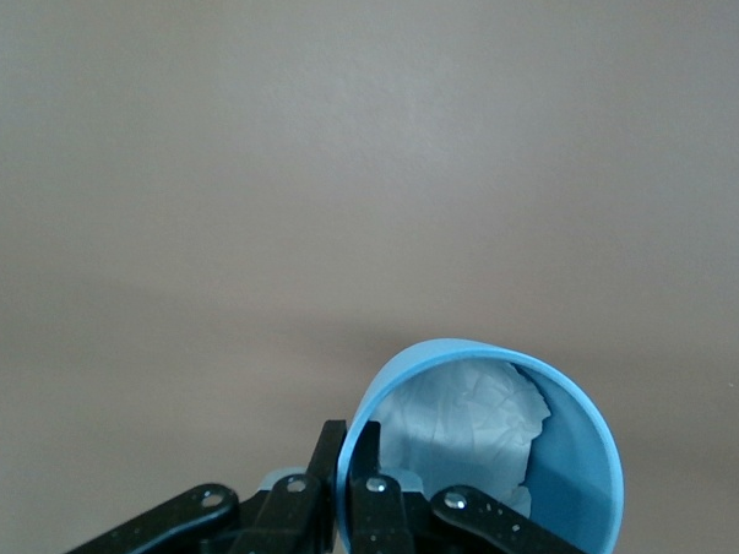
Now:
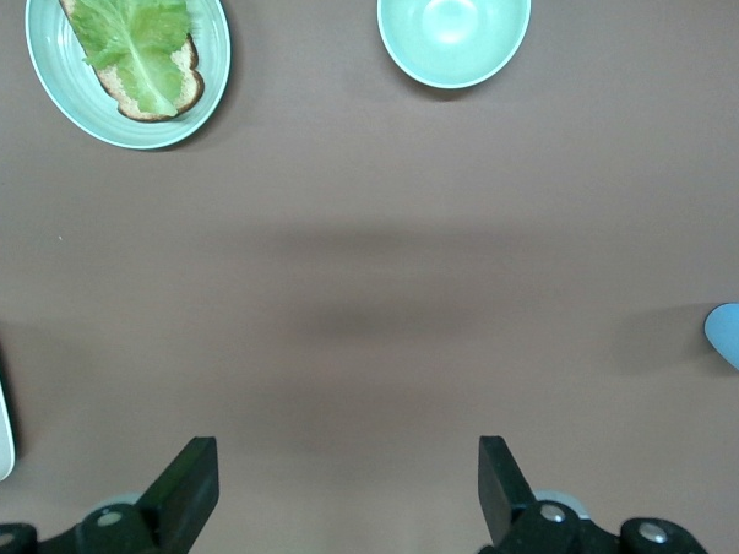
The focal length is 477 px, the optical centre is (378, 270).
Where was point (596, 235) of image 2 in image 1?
[392, 179]
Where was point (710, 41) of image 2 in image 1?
out of view
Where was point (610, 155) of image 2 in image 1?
[418, 74]
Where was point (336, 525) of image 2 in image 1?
[16, 535]
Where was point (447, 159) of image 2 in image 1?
[214, 47]
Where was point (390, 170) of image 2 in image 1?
[142, 49]
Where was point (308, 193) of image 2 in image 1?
[38, 60]
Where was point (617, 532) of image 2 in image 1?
on the gripper
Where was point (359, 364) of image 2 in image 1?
[75, 303]
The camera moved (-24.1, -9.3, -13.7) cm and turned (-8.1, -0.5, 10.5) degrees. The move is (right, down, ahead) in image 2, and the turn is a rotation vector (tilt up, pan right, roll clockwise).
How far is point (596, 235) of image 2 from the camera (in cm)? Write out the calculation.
Match in image 1: (392, 179)
Lens distortion: small
With the camera's turn undone = (392, 179) rotated by (8.1, 0.5, -10.5) degrees = (373, 106)
Disparity in x = 373 - 596 = -223 px
Pixels from centre = 373 - 378 = -5 px
Depth = (focal length · move right - pixels from centre · move ahead) / disparity = (477 · (-24.1) - (-5) · (-13.7)) / (-223) = (-11495.7 - 68.5) / (-223) = -11564.2 / (-223) = 51.9 cm
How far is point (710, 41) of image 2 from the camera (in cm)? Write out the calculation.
Match in image 1: out of view, so can't triangulate
Depth ≈ 46.1 cm
